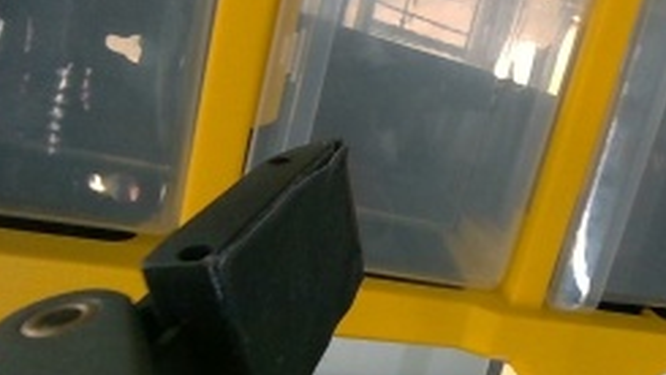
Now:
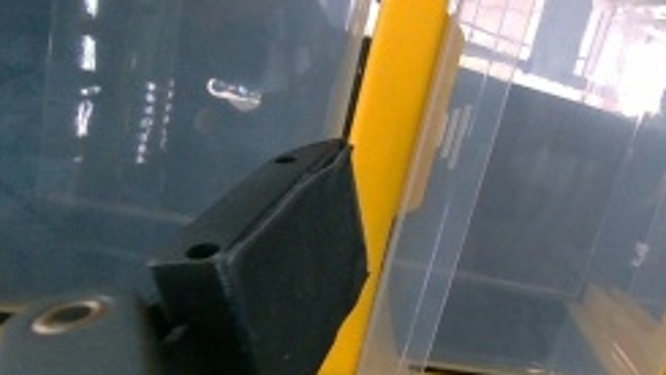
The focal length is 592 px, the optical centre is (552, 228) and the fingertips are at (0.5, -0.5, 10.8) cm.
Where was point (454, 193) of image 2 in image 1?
[297, 100]
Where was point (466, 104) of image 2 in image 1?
[302, 29]
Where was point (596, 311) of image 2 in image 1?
[466, 236]
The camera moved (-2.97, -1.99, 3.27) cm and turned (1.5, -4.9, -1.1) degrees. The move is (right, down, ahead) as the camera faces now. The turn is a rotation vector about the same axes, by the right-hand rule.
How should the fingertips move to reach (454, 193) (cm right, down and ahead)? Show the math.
In image 1: (297, 100)
Lens distortion: small
Without the rotation = (297, 100) rotated by (-1.5, 4.9, 1.1) degrees = (358, 116)
Parallax in x = 358 - 454 = -96 px
Pixels from centre = 358 - 552 = -194 px
Depth = (focal length * move right - pixels from centre * move ahead) / parallax = (592 * (-2.97) - (-194) * 3.27) / (-96) = (-1758.24 - (-634.38)) / (-96) = -1123.86 / (-96) = 11.7 cm
Right of the camera = (x - centre x) * depth / focal length = (454 - 552) * 11.7 / 592 = -1.9 cm
Down from the camera = (y - centre y) * depth / focal length = (193 - 228) * 11.7 / 592 = -0.7 cm
Offset = (right, down, depth) - fingertips = (-1.9, -0.7, 11.7) - (0.5, -0.5, 10.8) = (-2.4, -0.2, 0.9) cm
Between the fingers? maybe
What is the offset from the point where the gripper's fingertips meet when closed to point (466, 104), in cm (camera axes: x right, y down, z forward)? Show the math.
In image 1: (302, 29)
Lens distortion: small
Without the rotation = (302, 29) rotated by (-1.5, 4.9, 1.1) degrees = (365, 48)
Parallax in x = 365 - 466 = -101 px
Pixels from centre = 365 - 552 = -187 px
Depth = (focal length * move right - pixels from centre * move ahead) / parallax = (592 * (-2.97) - (-187) * 3.27) / (-101) = (-1758.24 - (-611.49)) / (-101) = -1146.75 / (-101) = 11.4 cm
Right of the camera = (x - centre x) * depth / focal length = (466 - 552) * 11.4 / 592 = -1.7 cm
Down from the camera = (y - centre y) * depth / focal length = (104 - 228) * 11.4 / 592 = -2.4 cm
Offset = (right, down, depth) - fingertips = (-1.7, -2.4, 11.4) - (0.5, -0.5, 10.8) = (-2.2, -1.9, 0.6) cm
Between the fingers? maybe
